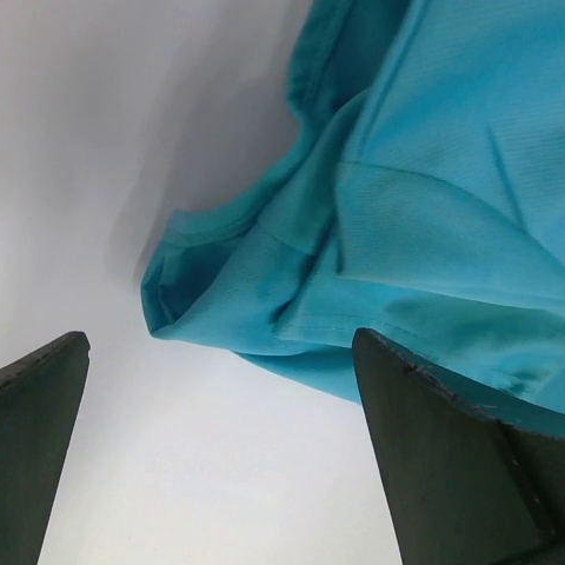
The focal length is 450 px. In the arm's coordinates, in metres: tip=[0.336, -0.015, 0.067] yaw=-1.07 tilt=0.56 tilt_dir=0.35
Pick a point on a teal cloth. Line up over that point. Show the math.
Teal cloth: pixel (425, 217)
Spot straight below the gripper: (208, 315)
Offset right in the picture ≈ 0.076 m
Offset up in the picture ≈ 0.037 m
Picture right, in the arm's axes = (cos(yaw), sin(yaw)) = (cos(-1.07), sin(-1.07)) = (0.480, -0.877)
Picture up, in the arm's axes = (-sin(yaw), cos(yaw)) = (0.877, 0.480)
Move = offset right × picture right + offset up × picture up = 0.076 × (0.480, -0.877) + 0.037 × (0.877, 0.480) = (0.069, -0.049) m
Target = tip + move = (0.336, -0.015) + (0.069, -0.049) = (0.405, -0.064) m
Distance to move = √(0.069² + (-0.049)²) = 0.085 m
Lined up already (within 0.02 m)? 0.085 ≥ 0.02, so no
